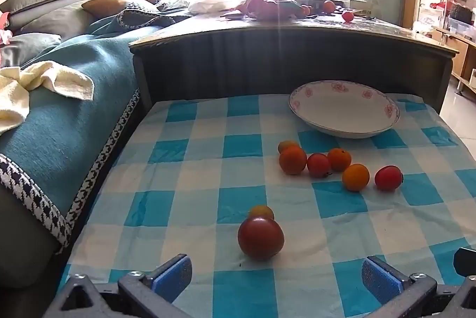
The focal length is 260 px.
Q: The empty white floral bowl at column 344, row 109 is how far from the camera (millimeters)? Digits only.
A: 410
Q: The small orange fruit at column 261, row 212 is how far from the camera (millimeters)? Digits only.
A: 247
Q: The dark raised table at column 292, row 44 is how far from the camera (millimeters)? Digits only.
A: 379
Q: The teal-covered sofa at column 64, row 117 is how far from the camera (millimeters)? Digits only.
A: 225
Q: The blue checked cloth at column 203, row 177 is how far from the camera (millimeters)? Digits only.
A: 312
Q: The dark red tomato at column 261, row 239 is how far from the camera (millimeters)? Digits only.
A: 214
